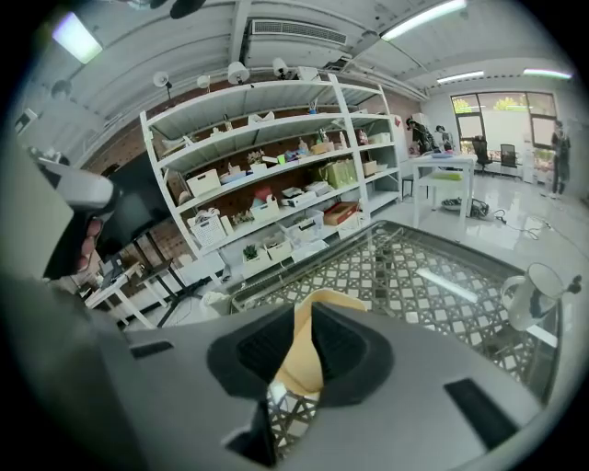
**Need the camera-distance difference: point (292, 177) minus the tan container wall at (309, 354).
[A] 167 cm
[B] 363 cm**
A

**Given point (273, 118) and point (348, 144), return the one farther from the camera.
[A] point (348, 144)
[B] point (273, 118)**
A

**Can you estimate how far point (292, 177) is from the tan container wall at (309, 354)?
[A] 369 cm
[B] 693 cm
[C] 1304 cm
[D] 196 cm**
D

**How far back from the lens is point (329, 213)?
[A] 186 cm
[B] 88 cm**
A

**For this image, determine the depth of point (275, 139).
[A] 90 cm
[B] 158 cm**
B

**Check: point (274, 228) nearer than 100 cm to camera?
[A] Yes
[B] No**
B

